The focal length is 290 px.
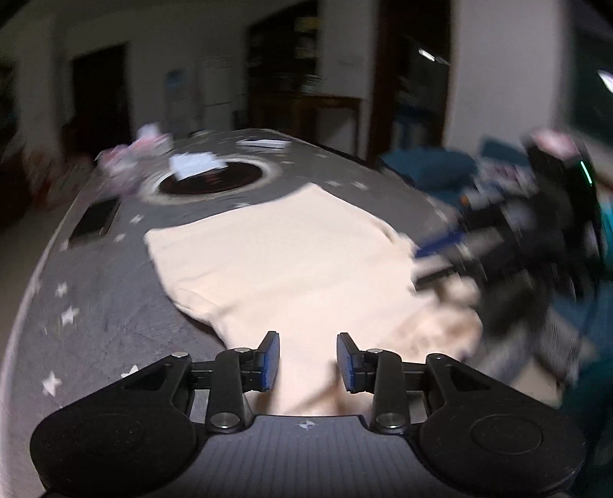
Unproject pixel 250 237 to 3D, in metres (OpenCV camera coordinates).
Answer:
(-0.069, -0.038, 0.335)

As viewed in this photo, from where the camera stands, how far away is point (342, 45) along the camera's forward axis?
2.17 m

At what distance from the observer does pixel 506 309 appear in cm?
25.2

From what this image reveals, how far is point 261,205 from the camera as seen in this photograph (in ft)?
1.35

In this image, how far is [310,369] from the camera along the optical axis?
180mm

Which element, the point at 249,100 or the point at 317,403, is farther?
the point at 249,100

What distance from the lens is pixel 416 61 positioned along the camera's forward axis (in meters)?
2.79

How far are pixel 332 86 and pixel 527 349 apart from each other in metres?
3.05

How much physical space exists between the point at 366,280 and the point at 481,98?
1.93 m

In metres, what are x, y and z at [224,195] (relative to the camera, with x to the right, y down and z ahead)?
(-0.145, -0.127, 0.465)

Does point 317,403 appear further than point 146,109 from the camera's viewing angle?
No

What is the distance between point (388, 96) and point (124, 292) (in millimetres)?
2686

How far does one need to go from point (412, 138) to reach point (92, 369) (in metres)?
3.50

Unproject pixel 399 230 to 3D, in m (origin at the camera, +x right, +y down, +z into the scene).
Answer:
(0.125, -0.055, 0.378)

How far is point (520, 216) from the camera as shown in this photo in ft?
0.67

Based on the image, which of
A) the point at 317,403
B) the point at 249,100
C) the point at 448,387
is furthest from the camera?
the point at 249,100

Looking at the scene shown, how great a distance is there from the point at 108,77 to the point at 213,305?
4.98 meters

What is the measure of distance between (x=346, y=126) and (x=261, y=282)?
2.77 metres

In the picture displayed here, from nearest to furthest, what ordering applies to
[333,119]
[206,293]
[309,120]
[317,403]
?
[317,403] < [206,293] < [333,119] < [309,120]

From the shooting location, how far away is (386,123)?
236.6 cm

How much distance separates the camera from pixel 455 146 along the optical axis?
1.71 metres

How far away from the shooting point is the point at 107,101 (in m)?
3.02

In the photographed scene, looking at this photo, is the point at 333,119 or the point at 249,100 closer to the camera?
the point at 333,119
